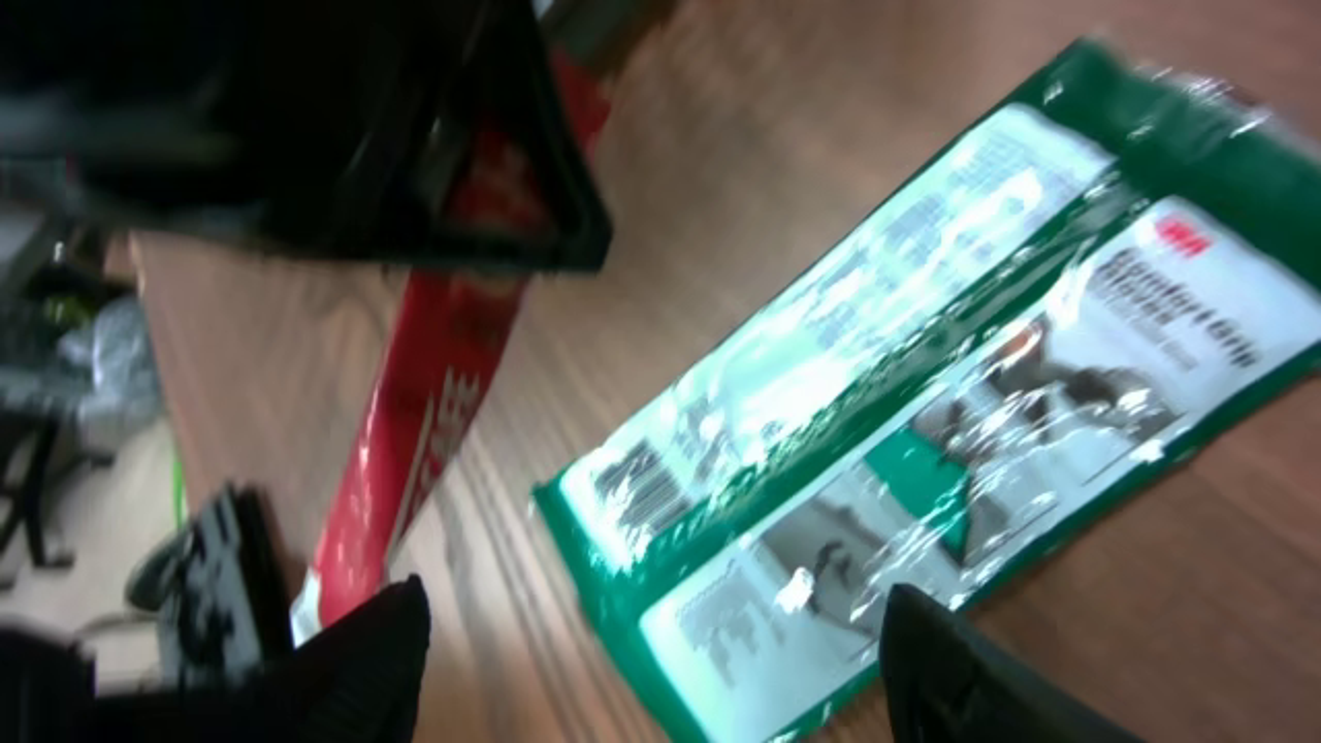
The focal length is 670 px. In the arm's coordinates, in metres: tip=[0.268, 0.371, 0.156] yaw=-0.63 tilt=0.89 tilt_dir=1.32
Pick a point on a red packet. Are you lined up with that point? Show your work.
Red packet: at (424, 432)
Spot straight below the gripper: (843, 627)
Error right in the picture ≈ -0.047 m
Error up in the picture ≈ 0.032 m
Picture right, in the arm's axes = (cos(yaw), sin(yaw)) = (cos(-0.63), sin(-0.63)) = (0.808, -0.589)
Picture up, in the arm's axes = (-sin(yaw), cos(yaw)) = (0.589, 0.808)
Move = error right · picture right + error up · picture up = -0.047 · (0.808, -0.589) + 0.032 · (0.589, 0.808) = (-0.019, 0.054) m
New position = tip + move = (0.268, 0.371) + (-0.019, 0.054) = (0.249, 0.425) m
Distance to move = √((-0.019)² + 0.054²) = 0.057 m
Lined up (within 0.02 m)? 0.057 ≥ 0.02, so no
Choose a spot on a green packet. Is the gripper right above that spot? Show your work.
Green packet: at (927, 393)
Spot straight below the gripper: (843, 627)
Error right in the picture ≈ 0.036 m
Error up in the picture ≈ 0.077 m
Picture right, in the arm's axes = (cos(yaw), sin(yaw)) = (cos(-0.63), sin(-0.63)) = (0.808, -0.589)
Picture up, in the arm's axes = (-sin(yaw), cos(yaw)) = (0.589, 0.808)
Move = error right · picture right + error up · picture up = 0.036 · (0.808, -0.589) + 0.077 · (0.589, 0.808) = (0.074, 0.041) m
New position = tip + move = (0.268, 0.371) + (0.074, 0.041) = (0.342, 0.412) m
Distance to move = √(0.074² + 0.041²) = 0.085 m
Lined up (within 0.02 m)? 0.085 ≥ 0.02, so no
